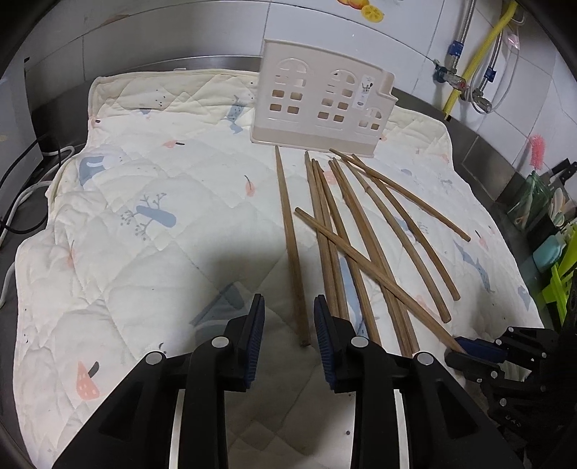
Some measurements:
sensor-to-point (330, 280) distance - 0.160 metres.
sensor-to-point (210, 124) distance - 0.285 metres.
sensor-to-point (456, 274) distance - 0.193 metres.
